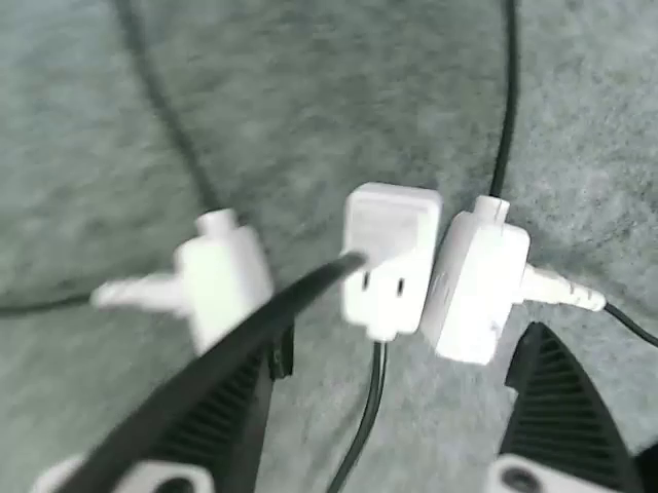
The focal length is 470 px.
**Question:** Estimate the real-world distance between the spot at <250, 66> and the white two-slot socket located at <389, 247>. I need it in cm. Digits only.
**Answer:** 7.9

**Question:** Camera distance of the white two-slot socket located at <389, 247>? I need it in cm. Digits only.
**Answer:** 14.5

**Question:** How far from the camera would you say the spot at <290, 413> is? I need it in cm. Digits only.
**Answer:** 20.2

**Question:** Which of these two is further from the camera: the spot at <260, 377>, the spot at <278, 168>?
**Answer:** spot at <278, 168>

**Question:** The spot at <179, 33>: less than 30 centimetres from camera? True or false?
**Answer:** True

